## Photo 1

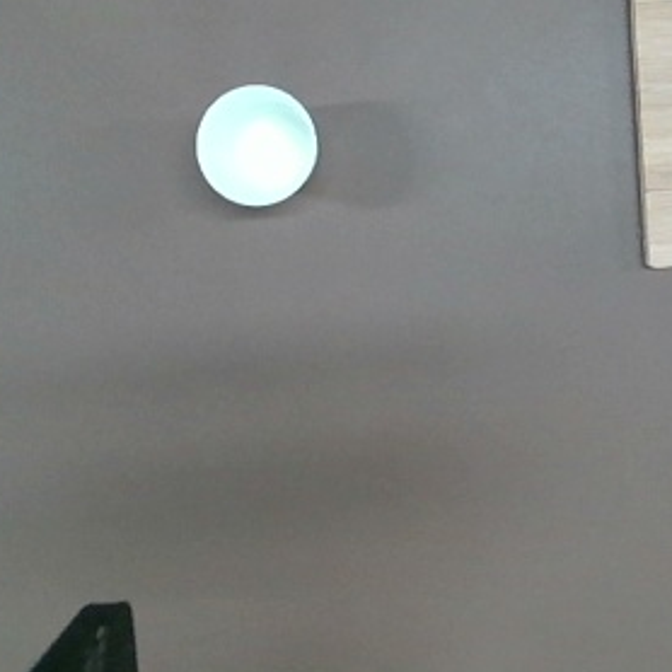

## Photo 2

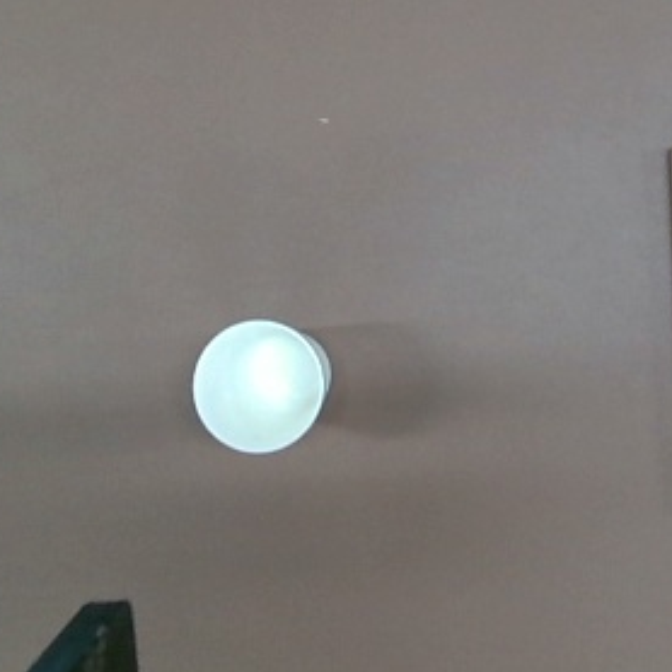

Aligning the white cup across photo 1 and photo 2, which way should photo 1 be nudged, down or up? down
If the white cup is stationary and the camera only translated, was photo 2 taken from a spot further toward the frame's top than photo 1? yes
